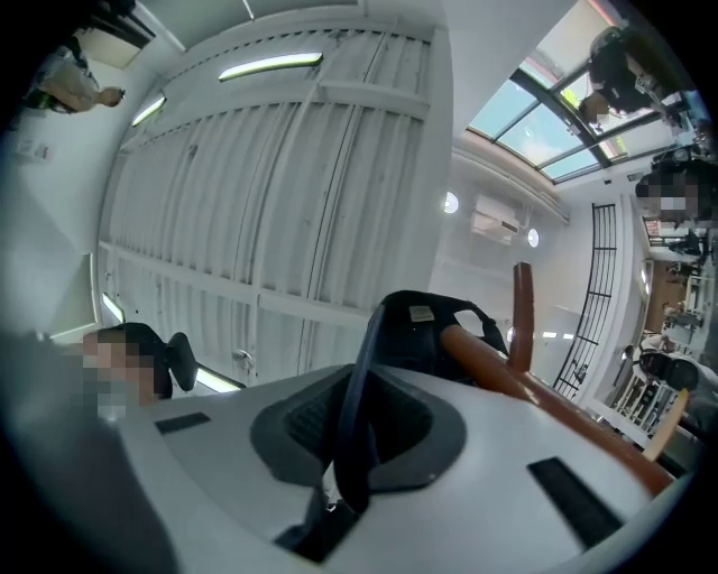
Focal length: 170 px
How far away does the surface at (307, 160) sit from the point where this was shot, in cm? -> It's roughly 127.8 cm from the lens.
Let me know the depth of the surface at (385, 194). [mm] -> 1327 mm.
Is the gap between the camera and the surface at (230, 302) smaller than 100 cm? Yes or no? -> No.
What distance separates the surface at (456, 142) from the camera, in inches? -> The surface at (456, 142) sits about 118.8 in away.
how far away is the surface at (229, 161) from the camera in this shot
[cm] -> Roughly 126.3 cm.
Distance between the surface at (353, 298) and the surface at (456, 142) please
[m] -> The distance is about 4.482 m.
